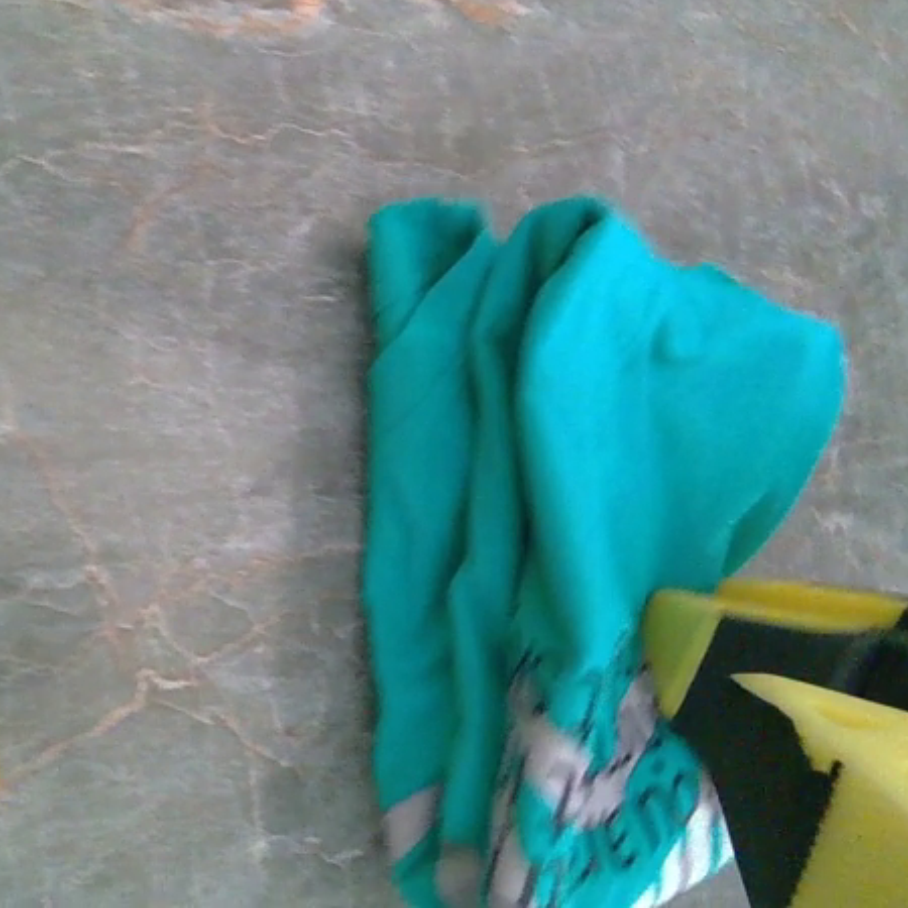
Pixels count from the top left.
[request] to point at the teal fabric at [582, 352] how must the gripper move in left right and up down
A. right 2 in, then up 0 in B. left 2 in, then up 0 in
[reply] A
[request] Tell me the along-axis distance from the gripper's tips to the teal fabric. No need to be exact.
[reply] 5 in
